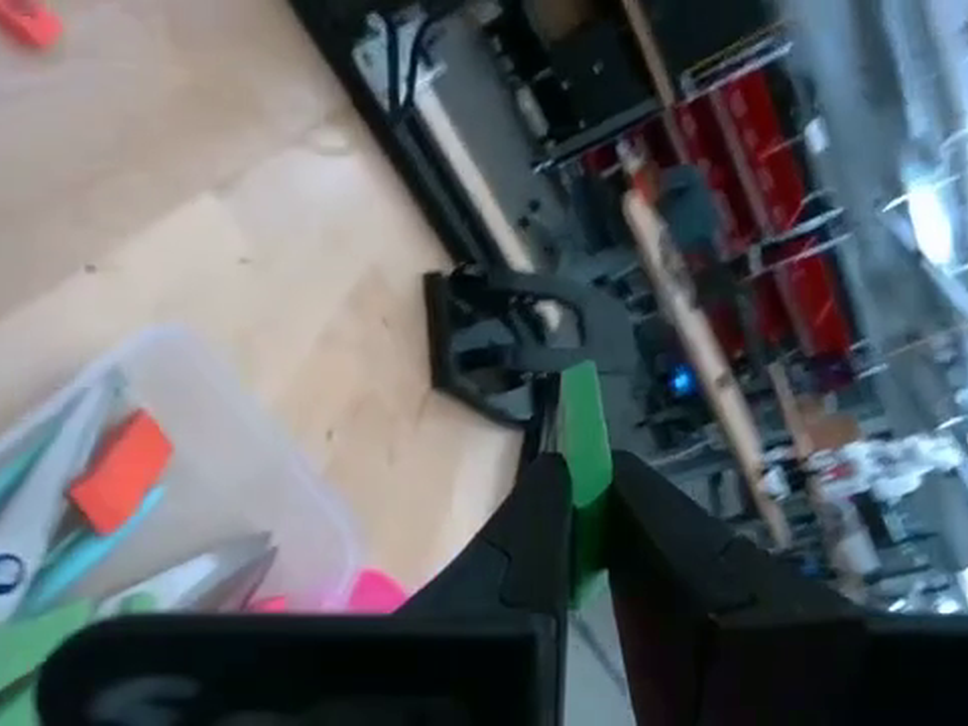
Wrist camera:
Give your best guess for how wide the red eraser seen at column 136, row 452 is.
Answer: 0.8 in
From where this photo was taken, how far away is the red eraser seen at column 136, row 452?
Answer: 9.1 in
